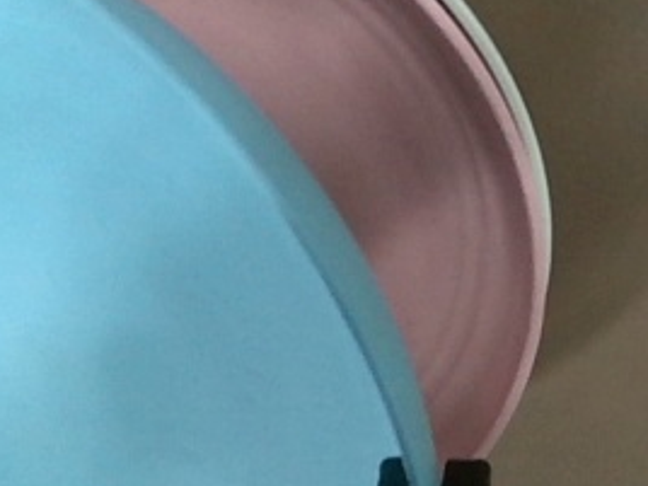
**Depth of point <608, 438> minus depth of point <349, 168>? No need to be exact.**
Point <608, 438> is farther by 0.06 m.

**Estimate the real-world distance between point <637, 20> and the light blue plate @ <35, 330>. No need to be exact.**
That's roughly 0.14 m.

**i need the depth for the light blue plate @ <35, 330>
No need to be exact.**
It's about 0.19 m away.

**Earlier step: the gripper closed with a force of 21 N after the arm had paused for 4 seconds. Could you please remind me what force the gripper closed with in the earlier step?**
The gripper closed with a force of 21 N.

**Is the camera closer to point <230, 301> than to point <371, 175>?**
Yes.

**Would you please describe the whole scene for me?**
A light blue round dish fills much of the left side, overlapping a pink one, with a pale rim showing just beyond it. They sit over a plain brownish surface. Two dark gripper tips are visible at the bottom edge, on either side of the blue rim.

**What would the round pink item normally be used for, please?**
Holding or serving food

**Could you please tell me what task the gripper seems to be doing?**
Handling stacked round dishes

